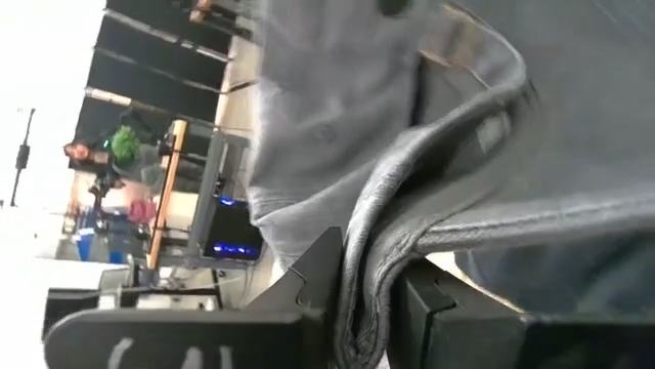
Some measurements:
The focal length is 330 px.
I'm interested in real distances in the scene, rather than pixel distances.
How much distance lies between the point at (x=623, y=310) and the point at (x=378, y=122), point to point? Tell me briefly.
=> ~0.22 m
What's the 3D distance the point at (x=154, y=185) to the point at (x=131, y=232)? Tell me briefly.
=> It's about 0.65 m.
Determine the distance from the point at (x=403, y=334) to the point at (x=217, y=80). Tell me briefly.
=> 4.80 m
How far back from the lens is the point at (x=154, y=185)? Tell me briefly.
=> About 2.68 m.
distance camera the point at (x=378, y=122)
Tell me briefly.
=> Estimated at 0.16 m.
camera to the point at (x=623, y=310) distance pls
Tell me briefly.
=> 0.22 m or so.
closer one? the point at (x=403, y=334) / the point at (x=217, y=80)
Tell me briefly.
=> The nearer one is the point at (x=403, y=334).
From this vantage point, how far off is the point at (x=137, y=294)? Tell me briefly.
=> It's roughly 2.89 m from the lens.
